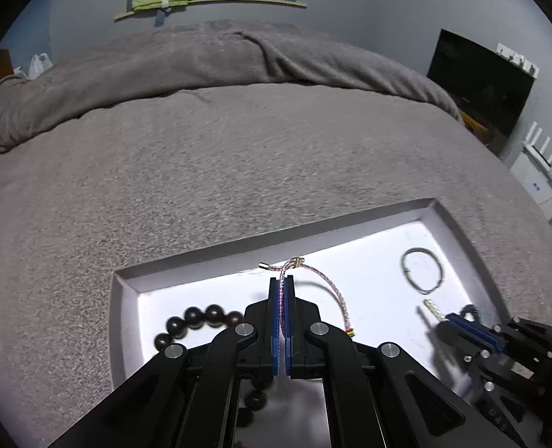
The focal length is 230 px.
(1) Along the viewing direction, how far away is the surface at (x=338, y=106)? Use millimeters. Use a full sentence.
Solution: The distance between the lens and the surface at (x=338, y=106) is 393 millimeters.
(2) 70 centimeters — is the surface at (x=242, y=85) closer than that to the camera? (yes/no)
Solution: yes
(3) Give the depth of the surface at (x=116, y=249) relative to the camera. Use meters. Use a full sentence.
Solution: Looking through the camera, the surface at (x=116, y=249) is about 0.169 meters away.
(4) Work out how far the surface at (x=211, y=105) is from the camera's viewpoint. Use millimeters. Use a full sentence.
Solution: The surface at (x=211, y=105) has a depth from the camera of 354 millimeters.
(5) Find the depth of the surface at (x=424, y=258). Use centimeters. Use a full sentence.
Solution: In this image, the depth of the surface at (x=424, y=258) is roughly 18.2 centimeters.
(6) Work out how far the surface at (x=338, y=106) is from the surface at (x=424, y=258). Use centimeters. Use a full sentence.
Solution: The distance separating the surface at (x=338, y=106) and the surface at (x=424, y=258) is roughly 33.9 centimeters.
